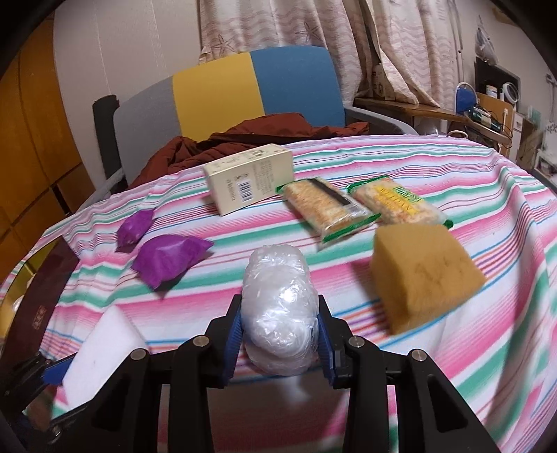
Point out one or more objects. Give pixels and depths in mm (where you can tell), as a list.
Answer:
- yellow sponge (425, 275): 94 mm
- dark red book (38, 314)
- cream box (249, 183): 221 mm
- brown jacket (265, 134): 468 mm

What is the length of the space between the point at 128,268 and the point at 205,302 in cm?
11.7

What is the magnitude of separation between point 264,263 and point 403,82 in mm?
1203

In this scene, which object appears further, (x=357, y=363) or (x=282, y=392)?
(x=282, y=392)

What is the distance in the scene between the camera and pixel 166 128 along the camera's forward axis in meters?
0.76

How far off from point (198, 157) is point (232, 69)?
581mm

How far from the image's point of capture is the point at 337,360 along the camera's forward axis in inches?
2.77

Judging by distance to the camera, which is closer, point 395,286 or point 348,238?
point 395,286

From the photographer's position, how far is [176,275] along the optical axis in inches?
5.89

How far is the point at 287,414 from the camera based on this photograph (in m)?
0.08

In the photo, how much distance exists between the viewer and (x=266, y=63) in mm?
686

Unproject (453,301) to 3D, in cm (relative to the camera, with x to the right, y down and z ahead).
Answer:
(9.6, 3.1, 8.4)

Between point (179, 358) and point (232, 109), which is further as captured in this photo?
point (232, 109)

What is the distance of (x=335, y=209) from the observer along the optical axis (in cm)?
17.5

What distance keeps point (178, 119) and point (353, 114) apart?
760 millimetres

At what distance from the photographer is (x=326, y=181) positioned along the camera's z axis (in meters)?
0.22

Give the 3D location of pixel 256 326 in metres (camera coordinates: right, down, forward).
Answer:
(-0.009, 0.035, 0.087)

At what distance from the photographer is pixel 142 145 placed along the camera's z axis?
2.570ft
